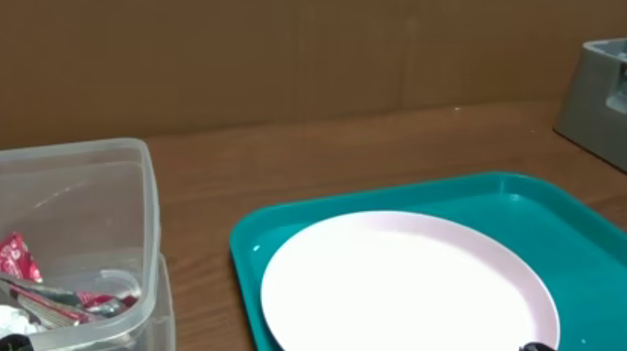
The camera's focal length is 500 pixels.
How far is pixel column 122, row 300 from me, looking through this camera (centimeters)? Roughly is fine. Looking through the camera, pixel column 122, row 300 is about 29 centimeters away.
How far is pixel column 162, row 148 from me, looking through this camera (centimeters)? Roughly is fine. Looking through the camera, pixel column 162, row 148 is about 56 centimeters away.
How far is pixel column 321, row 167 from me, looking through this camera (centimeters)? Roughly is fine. Looking through the camera, pixel column 321, row 167 is about 53 centimeters away.
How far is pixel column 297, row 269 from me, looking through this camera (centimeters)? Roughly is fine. Looking through the camera, pixel column 297, row 269 is about 35 centimeters away.
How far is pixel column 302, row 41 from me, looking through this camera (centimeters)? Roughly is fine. Looking through the camera, pixel column 302, row 41 is about 59 centimeters away.
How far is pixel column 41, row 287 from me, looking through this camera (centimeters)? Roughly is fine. Looking through the camera, pixel column 41, row 287 is about 29 centimeters away.
